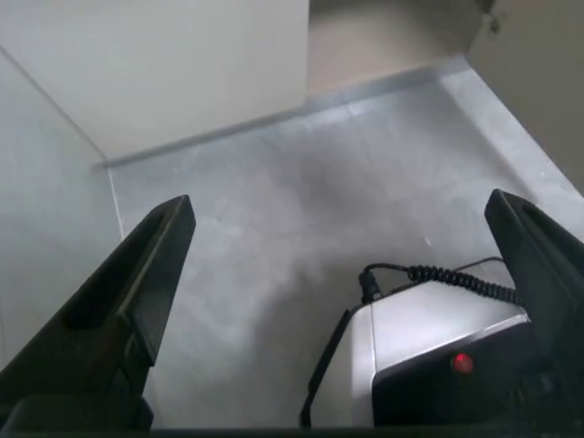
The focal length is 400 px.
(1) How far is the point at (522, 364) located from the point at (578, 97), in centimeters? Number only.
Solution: 45.2
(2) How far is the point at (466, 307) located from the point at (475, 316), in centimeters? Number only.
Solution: 1.8
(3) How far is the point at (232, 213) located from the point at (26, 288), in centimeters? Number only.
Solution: 42.9
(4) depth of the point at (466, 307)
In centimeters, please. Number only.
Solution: 54.0
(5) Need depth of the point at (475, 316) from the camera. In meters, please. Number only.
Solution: 0.538
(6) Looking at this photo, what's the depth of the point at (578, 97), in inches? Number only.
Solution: 25.2
